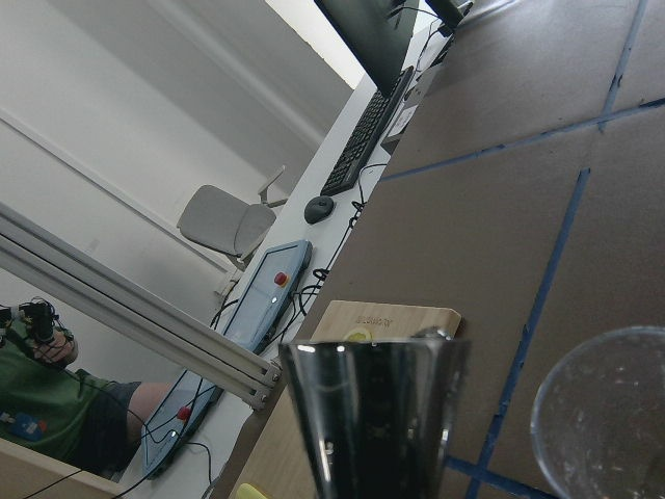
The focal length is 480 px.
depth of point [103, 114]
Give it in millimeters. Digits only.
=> 2461
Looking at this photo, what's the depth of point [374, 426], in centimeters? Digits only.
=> 12.2
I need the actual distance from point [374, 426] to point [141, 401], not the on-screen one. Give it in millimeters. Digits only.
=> 1439
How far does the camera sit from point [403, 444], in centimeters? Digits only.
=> 12.4
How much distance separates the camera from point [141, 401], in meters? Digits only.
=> 1.390
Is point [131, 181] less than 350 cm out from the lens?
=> yes
